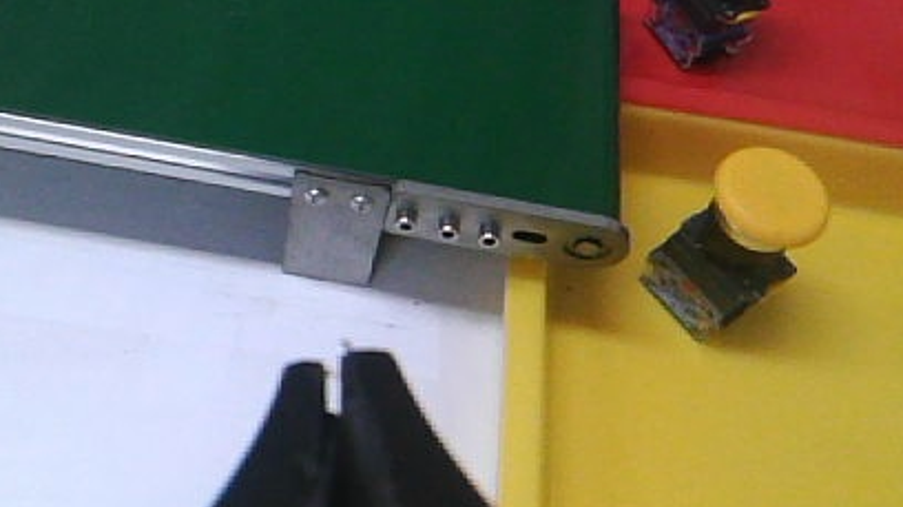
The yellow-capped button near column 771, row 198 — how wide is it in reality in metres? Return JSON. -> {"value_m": 0.036}
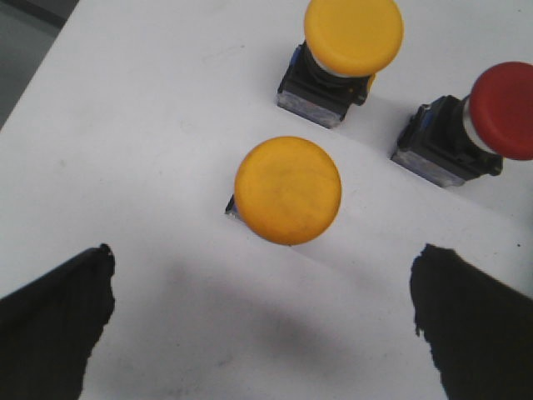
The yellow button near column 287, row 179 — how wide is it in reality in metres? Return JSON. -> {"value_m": 0.037}
